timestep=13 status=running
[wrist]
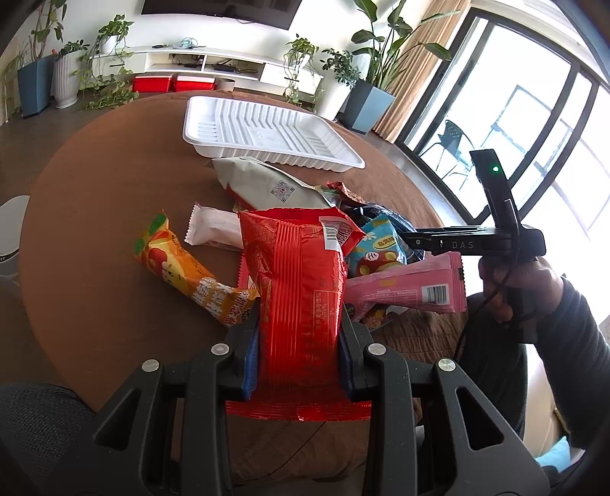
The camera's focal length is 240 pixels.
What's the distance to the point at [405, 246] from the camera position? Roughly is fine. 23 cm
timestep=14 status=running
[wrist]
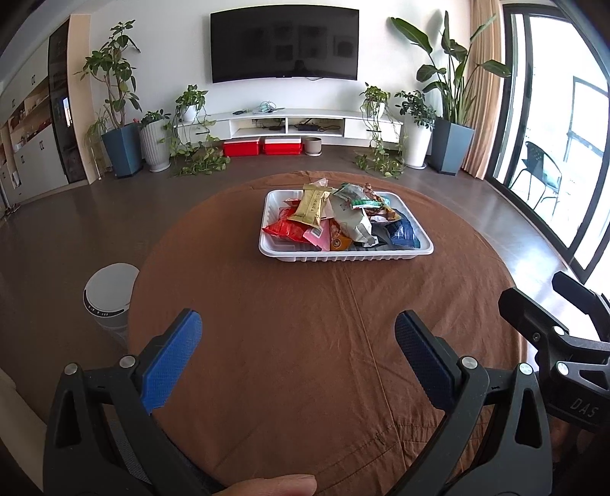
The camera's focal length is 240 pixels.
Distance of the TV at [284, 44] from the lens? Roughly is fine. 154 cm
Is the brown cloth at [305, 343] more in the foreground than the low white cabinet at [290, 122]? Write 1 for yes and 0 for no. 1
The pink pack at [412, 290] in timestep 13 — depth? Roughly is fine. 16 cm
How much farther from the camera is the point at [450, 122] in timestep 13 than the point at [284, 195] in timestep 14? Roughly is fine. 153 cm
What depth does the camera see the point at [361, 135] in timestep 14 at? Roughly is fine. 186 cm
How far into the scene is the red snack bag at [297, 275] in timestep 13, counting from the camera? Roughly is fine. 10 cm
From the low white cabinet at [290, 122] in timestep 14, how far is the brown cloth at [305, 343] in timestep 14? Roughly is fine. 215 cm
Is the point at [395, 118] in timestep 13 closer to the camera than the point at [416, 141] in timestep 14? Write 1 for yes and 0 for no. 0
